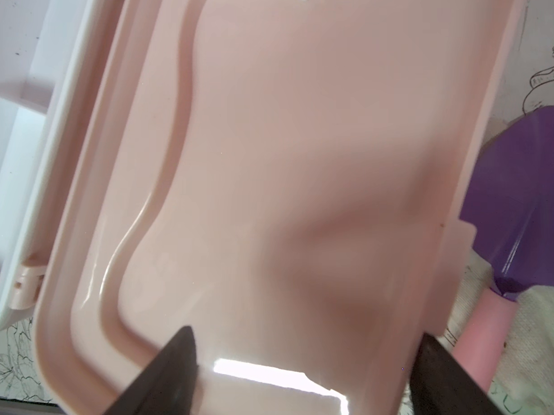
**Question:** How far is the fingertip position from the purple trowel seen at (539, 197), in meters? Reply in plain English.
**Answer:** The purple trowel seen at (539, 197) lies roughly 0.165 m from the fingertips.

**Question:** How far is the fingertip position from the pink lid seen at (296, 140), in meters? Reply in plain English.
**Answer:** The pink lid seen at (296, 140) lies roughly 0.066 m from the fingertips.

